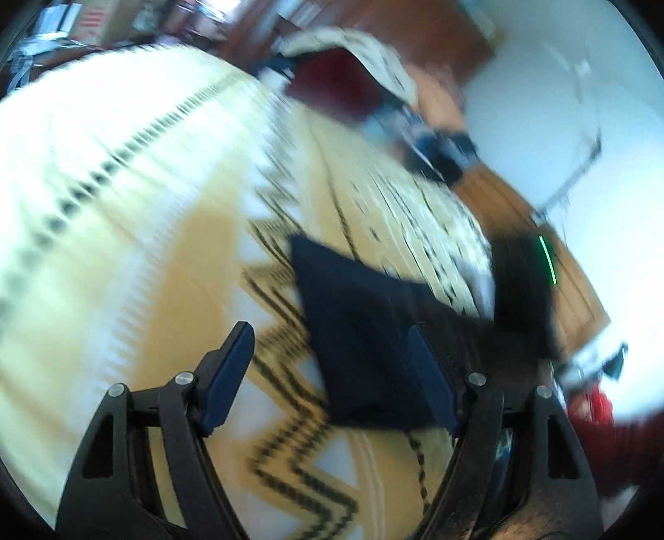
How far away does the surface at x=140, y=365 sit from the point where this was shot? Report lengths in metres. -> 0.109 m
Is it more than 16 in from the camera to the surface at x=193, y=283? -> No
